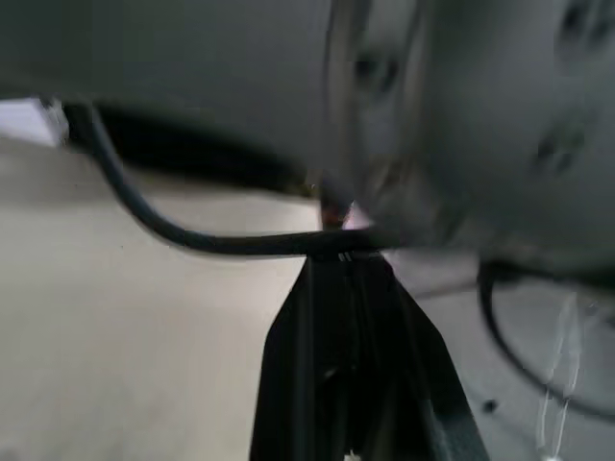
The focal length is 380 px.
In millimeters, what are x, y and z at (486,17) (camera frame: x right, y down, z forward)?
(30, -36, 62)

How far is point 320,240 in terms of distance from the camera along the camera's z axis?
0.303 ft

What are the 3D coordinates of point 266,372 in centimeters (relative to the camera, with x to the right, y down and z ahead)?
(-0.7, 2.3, 6.3)

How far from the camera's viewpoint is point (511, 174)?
7.2 centimetres

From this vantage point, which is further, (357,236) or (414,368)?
(357,236)

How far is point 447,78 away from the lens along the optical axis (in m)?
0.07

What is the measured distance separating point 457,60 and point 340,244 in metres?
0.04

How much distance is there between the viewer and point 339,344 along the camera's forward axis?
6.2cm

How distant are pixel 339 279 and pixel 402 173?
0.03m

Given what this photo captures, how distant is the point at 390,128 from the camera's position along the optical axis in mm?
73

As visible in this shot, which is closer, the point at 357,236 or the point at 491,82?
the point at 491,82

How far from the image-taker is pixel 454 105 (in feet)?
0.22

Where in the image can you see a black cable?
[173,234]

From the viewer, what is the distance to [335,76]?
0.235ft

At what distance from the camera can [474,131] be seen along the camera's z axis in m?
0.07

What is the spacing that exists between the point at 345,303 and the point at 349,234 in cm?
2.5
